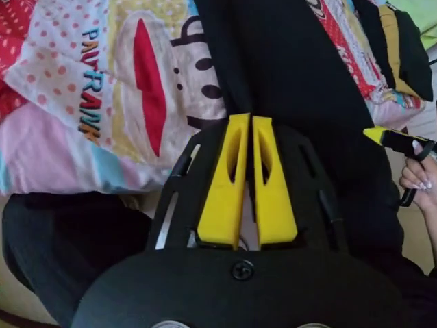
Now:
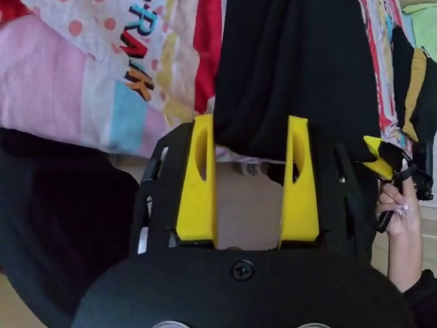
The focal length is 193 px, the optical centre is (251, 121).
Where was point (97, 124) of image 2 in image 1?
[89, 171]
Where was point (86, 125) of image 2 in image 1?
[81, 175]
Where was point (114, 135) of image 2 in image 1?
[102, 177]
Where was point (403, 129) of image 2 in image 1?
[397, 89]
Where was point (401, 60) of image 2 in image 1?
[370, 24]
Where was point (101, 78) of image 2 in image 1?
[79, 137]
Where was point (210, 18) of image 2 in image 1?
[147, 64]
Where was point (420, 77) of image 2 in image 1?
[394, 32]
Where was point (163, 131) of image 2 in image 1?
[135, 163]
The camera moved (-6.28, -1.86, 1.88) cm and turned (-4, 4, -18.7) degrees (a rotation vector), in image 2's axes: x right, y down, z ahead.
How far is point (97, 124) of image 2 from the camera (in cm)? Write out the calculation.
In image 1: (89, 171)
Lens distortion: too large to triangulate
Depth by eye ≈ 11.8 cm
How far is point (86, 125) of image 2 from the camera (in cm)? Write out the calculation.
In image 1: (81, 175)
Lens distortion: too large to triangulate
Depth by eye ≈ 11.4 cm
